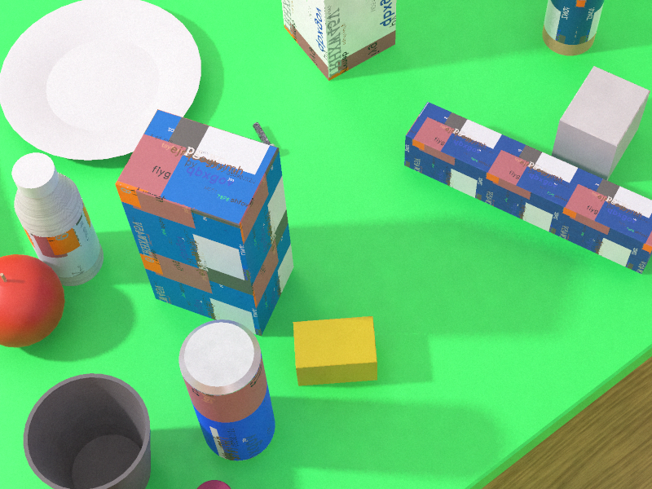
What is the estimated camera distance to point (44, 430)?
829mm

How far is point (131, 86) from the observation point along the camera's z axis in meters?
1.041

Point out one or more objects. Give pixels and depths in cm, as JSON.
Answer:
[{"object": "box", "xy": [209, 219], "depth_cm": 78.6}]

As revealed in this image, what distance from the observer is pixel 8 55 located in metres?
1.047

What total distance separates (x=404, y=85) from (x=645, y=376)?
862 mm

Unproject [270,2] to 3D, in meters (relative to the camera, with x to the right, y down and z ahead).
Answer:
(-0.050, -0.219, 1.087)

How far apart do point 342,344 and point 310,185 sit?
165 millimetres

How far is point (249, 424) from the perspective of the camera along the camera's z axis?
0.818 meters

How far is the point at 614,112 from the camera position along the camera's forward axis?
0.948 m

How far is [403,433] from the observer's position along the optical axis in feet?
2.892

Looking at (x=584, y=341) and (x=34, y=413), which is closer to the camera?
(x=34, y=413)

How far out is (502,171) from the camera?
0.936 meters

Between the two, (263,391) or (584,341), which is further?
(584,341)

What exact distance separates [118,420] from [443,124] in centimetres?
34.3

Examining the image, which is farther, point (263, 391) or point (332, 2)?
point (332, 2)

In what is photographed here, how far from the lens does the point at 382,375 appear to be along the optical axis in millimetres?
905

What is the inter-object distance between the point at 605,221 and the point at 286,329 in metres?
0.257

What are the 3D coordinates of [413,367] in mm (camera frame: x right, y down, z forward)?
(66, 93, 907)
